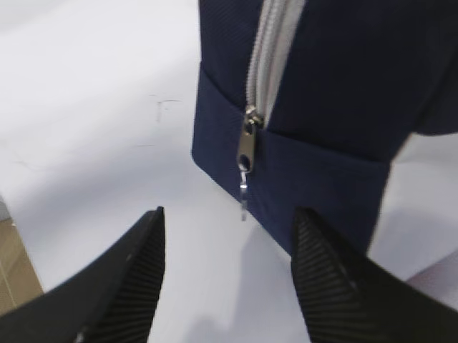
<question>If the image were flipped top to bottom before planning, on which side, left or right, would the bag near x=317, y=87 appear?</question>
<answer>Right</answer>
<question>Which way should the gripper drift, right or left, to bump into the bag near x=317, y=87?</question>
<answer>Right</answer>
